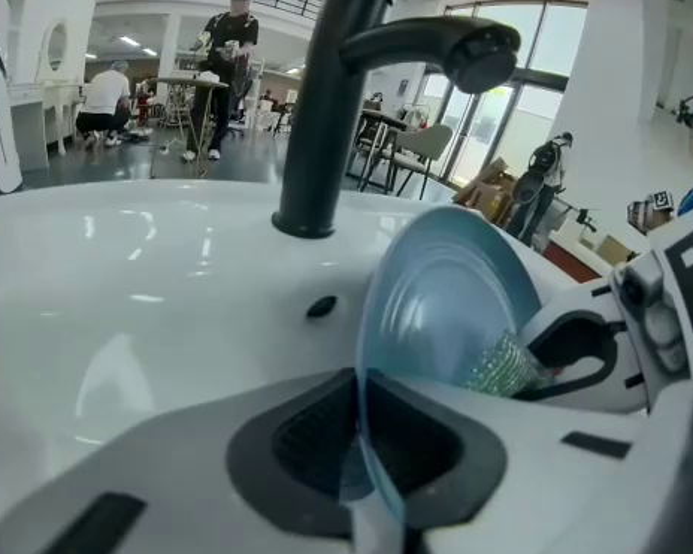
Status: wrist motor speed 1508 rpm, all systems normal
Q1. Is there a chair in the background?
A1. Yes, there is

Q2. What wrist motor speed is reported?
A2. 1508 rpm

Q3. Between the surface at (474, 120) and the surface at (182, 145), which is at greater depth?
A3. The surface at (474, 120) lies farther out.

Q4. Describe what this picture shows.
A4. A gripper holds a light blue round dish over a white sink, with a second gripper holding a green mesh-like item at the right and several people in a bright room behind.

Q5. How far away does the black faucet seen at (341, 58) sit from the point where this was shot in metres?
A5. I'd say 0.09 m.

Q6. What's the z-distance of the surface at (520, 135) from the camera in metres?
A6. The camera is 2.74 m from the surface at (520, 135).

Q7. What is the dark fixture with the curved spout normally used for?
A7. Dispensing water

